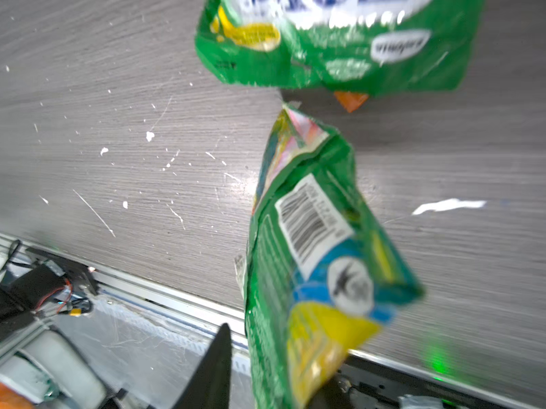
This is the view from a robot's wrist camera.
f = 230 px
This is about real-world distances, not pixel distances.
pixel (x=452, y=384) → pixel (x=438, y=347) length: 4.3 cm
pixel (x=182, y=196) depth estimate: 22.5 cm
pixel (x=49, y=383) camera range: 62.2 cm
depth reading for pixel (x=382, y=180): 14.9 cm
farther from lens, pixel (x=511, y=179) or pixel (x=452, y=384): pixel (x=452, y=384)
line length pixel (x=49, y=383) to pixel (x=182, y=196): 82.1 cm
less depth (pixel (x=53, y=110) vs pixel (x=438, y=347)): pixel (x=438, y=347)
